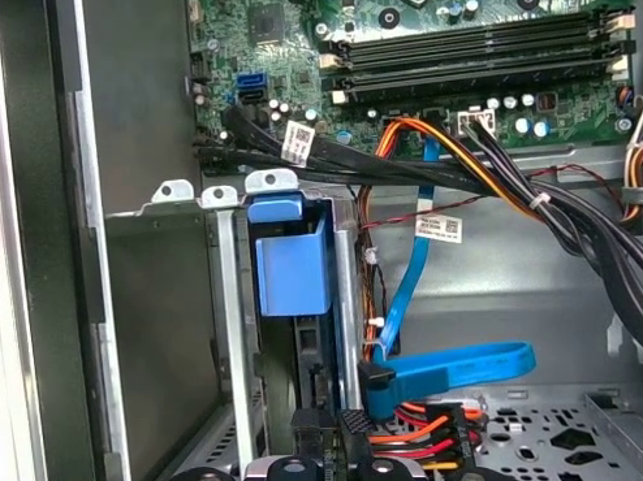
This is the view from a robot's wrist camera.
### So is pixel (26, 362) further from the camera than 20 cm, would you say? (Y/N)
Y

### What's the camera's distance to pixel (428, 151), in centimeters? Round it. Digits only.
26

### camera to pixel (430, 350) distance pls
(in centimeters) Round it. Digits only.
32

### Estimate the real-world distance between pixel (578, 221) and pixel (397, 332). (in centimeters) Round it. Digits only.
10

### Depth of pixel (353, 421) from the viewer, in centimeters? Round it. Digits only.
15

### How far is pixel (397, 332) from where the picture was taken, in centimeters? Round it. Digits only.
27

